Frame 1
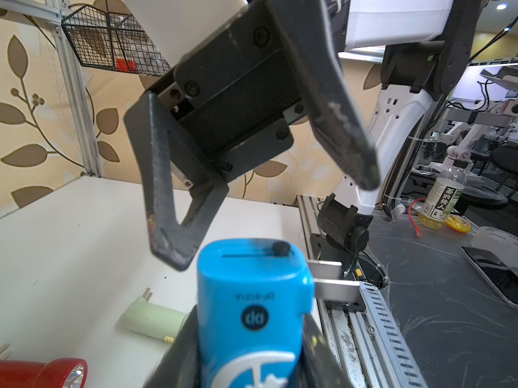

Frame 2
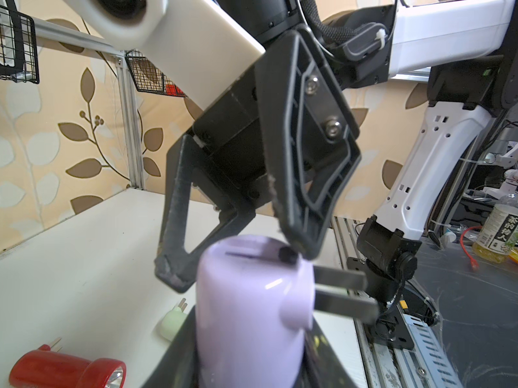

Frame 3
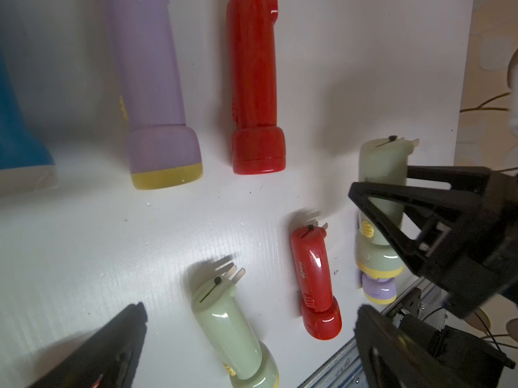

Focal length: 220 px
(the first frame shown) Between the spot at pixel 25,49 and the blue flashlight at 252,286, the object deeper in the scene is the spot at pixel 25,49.
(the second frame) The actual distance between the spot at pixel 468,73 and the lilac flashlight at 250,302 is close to 42 centimetres.
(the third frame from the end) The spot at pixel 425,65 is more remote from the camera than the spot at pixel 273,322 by 25 centimetres.
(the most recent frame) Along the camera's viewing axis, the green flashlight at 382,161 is 20 centimetres out.
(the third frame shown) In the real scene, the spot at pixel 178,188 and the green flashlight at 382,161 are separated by 18 centimetres, point to point.
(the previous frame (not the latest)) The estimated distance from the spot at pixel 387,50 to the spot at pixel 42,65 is 69 centimetres.
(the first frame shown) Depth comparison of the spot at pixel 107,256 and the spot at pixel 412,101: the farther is the spot at pixel 107,256.
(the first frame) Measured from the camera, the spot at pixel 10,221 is 46 centimetres away.
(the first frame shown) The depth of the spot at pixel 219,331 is 6 centimetres.
